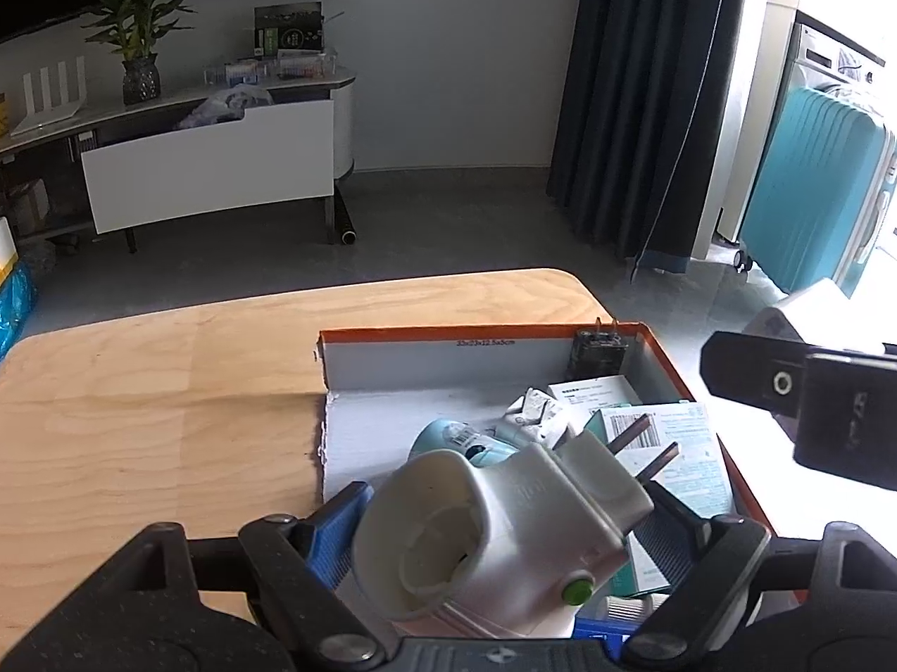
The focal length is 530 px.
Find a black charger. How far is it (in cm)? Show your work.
Location: (596, 347)
Opposite edges: (569, 355), (624, 355)
Apparent span = 624 - 569 = 55 px
Actual span ≈ 3.7 cm
Depth = focal length × actual span / apparent span = 530 × 3.7 / 55 = 35.7 cm
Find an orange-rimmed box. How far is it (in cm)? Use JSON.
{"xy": [438, 337], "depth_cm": 32.8}
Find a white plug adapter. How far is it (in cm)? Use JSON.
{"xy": [501, 539], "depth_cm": 10.3}
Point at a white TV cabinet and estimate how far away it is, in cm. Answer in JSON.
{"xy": [212, 165], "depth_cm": 90.0}
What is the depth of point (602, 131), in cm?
124.9
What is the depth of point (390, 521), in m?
0.114
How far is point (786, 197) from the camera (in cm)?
122.4
